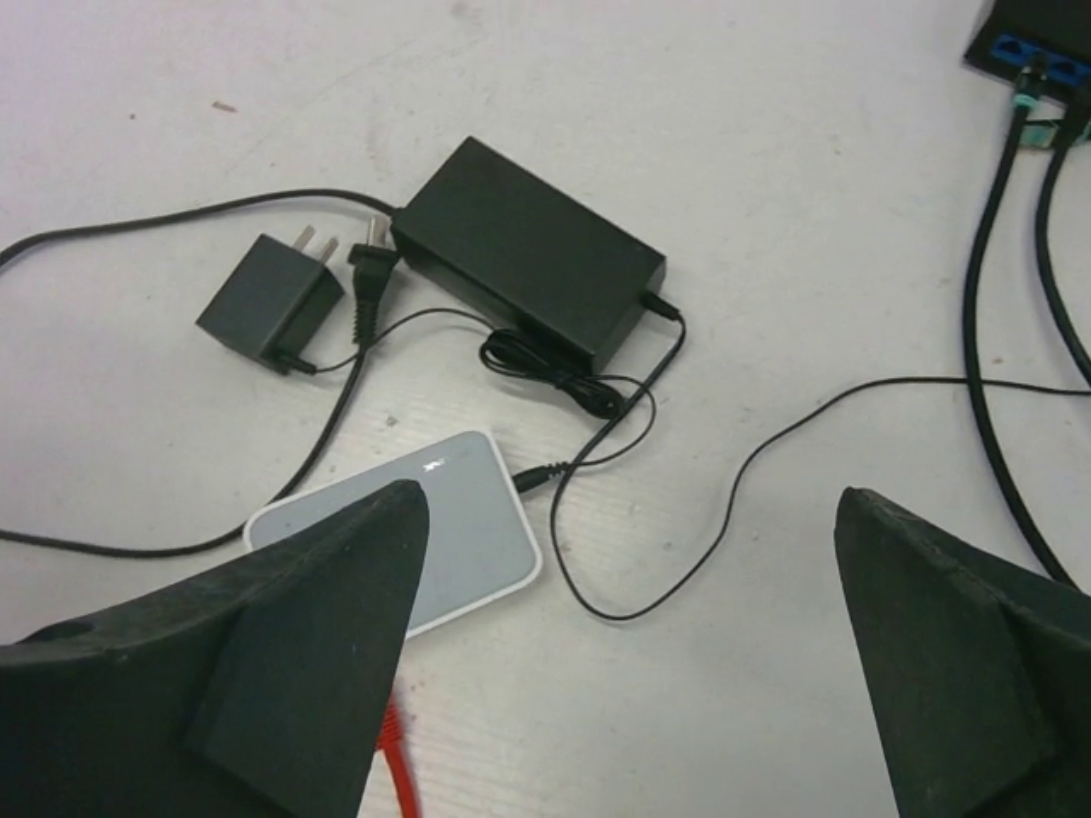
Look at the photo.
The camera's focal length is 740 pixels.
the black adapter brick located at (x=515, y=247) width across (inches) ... 2.4
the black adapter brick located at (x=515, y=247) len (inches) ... 4.2
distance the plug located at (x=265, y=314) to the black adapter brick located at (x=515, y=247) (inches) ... 4.2
